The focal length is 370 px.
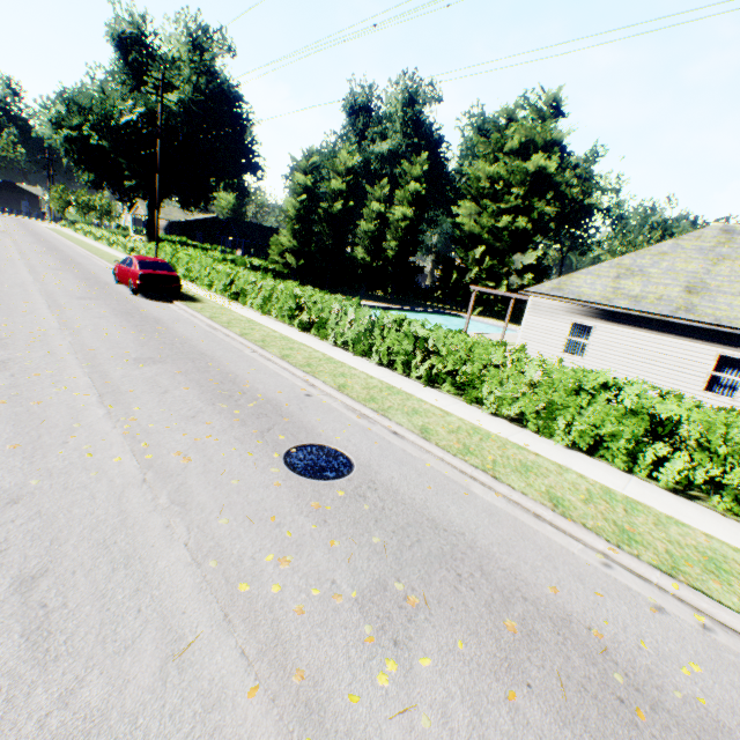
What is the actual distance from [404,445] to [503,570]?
3011mm

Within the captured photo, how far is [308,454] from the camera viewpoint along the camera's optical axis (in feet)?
19.8

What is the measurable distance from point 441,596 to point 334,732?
63.5 inches

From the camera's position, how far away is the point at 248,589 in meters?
3.47

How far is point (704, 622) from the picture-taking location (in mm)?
4168

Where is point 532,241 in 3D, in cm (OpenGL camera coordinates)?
(1889, 1499, -4303)

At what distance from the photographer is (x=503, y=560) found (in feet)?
14.8

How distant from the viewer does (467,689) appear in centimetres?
298

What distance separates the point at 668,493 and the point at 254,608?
7.61 m

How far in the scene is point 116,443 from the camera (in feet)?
17.5

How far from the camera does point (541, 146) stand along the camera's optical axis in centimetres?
4009

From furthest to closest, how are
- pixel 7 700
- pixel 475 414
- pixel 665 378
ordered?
pixel 665 378 → pixel 475 414 → pixel 7 700

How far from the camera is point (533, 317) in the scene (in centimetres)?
1769

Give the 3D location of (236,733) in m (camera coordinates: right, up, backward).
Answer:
(-0.88, -2.40, -2.44)

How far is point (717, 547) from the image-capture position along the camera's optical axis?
216 inches

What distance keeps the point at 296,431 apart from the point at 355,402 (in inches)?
78.8

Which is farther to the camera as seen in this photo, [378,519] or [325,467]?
[325,467]

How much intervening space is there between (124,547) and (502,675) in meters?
3.69

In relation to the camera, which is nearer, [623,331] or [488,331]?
[623,331]

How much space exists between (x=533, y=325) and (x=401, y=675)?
56.4 ft

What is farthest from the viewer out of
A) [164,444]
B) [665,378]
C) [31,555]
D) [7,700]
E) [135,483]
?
[665,378]

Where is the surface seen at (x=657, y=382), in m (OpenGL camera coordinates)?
(11.26, -0.48, -14.50)

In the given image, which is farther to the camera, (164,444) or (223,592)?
(164,444)
